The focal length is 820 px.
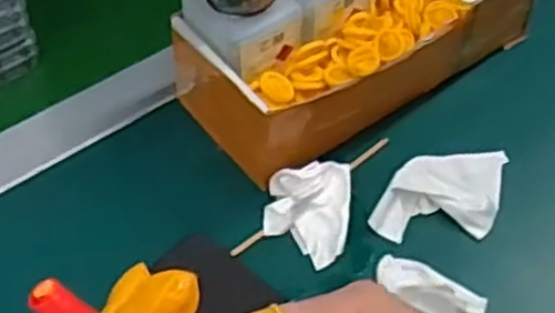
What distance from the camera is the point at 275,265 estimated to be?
45.5cm

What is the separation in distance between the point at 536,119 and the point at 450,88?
0.062 meters

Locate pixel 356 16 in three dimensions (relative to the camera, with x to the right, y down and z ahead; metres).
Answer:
(0.047, -0.083, 0.482)

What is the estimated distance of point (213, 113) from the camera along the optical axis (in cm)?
49.3

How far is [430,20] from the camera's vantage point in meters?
0.488

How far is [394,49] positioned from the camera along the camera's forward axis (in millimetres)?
462

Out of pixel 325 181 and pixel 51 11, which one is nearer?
pixel 325 181

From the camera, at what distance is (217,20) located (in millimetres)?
446

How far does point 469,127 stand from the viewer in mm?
524

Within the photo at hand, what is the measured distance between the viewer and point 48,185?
0.500 meters

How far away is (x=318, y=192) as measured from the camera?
463 mm

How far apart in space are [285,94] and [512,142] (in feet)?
0.536

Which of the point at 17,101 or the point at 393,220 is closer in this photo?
the point at 393,220

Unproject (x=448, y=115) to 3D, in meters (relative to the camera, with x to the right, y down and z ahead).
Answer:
(0.110, -0.026, 0.526)

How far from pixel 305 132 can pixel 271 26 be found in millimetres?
62

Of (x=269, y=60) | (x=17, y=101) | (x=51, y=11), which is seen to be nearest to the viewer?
(x=269, y=60)

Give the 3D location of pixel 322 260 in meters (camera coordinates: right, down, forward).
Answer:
(0.025, 0.056, 0.453)

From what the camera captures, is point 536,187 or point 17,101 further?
point 17,101

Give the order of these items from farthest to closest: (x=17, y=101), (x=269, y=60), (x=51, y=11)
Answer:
(x=51, y=11)
(x=17, y=101)
(x=269, y=60)

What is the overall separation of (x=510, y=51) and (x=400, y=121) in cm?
10.9

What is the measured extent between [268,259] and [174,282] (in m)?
0.204

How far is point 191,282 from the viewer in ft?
0.845

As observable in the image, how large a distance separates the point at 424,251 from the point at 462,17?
0.141 m
